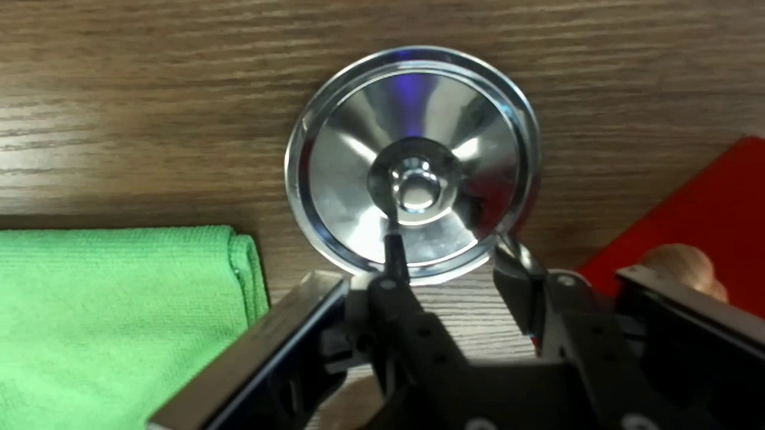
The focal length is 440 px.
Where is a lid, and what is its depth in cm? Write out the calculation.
Location: (421, 117)
Endpoints: (290, 139), (537, 187)
Apparent size = √((537 − 290)² + (187 − 139)²) = 252 px
True size ≈ 9.7 cm
Depth = focal length × true size / apparent size = 440 × 9.7 / 252 = 16.9 cm
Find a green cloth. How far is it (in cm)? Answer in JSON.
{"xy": [128, 302], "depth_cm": 18.3}
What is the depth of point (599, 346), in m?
0.092
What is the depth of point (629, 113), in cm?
16.2
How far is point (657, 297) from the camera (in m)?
0.112
